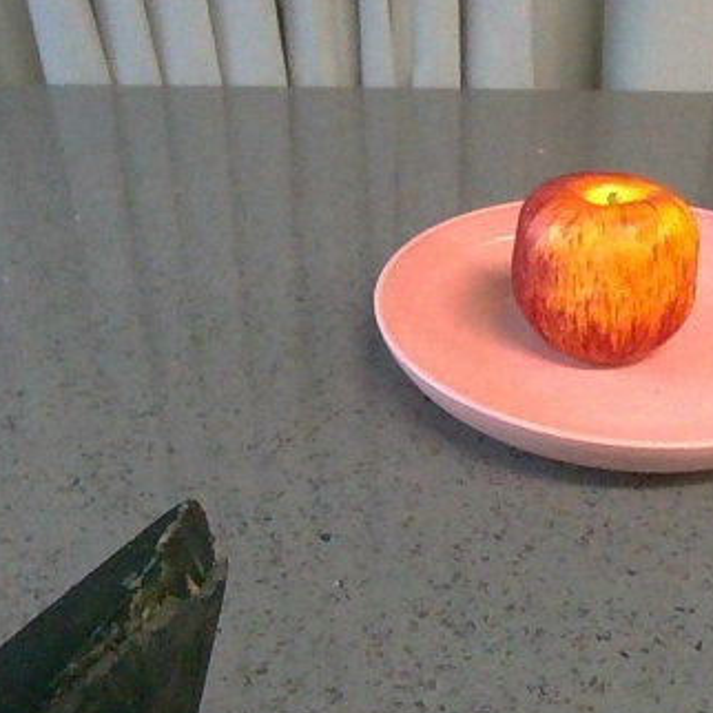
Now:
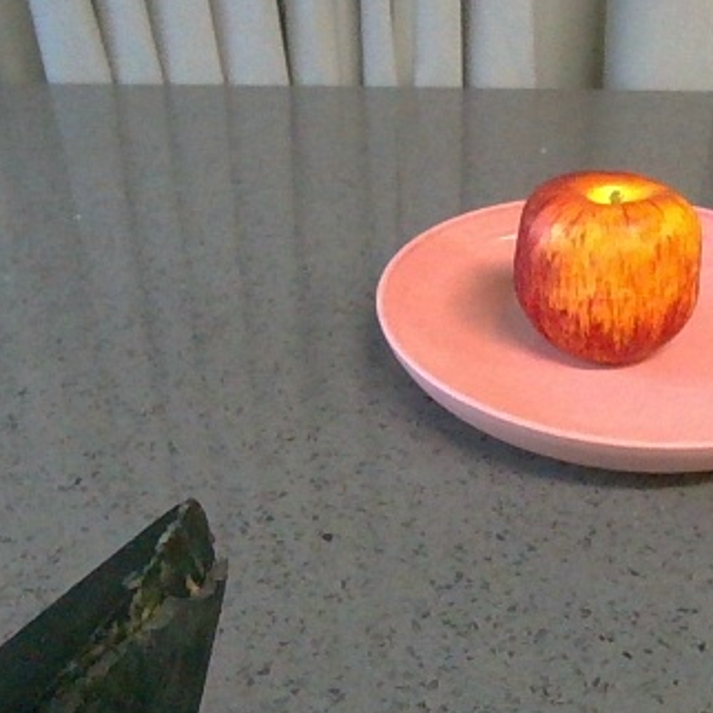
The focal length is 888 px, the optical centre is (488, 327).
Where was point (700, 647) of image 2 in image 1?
[697, 646]
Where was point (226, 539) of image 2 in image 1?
[225, 539]
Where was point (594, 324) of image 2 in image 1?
[591, 324]
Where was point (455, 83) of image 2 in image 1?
[453, 84]
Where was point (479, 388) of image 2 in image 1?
[477, 389]
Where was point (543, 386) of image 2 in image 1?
[541, 386]
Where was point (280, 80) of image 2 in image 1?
[278, 82]
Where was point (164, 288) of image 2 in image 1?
[163, 290]
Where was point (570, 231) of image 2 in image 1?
[567, 232]
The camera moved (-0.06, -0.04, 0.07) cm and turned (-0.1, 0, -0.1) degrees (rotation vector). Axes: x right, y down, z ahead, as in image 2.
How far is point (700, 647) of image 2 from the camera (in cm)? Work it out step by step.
Match in image 1: (697, 646)
Lens distortion: small
With the camera's turn undone = (697, 646) rotated by (0.1, 0, 0.1) degrees = (696, 645)
Disparity in x = 696 - 700 = -4 px, too small to triangulate
Depth by eye ≈ 22.9 cm
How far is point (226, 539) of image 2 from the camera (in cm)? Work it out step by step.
Match in image 1: (225, 539)
Lens distortion: small
With the camera's turn undone = (225, 539) rotated by (0.1, 0, 0.1) degrees = (225, 537)
Disparity in y = 537 - 539 = -2 px, too small to triangulate
Depth by eye ≈ 26.3 cm
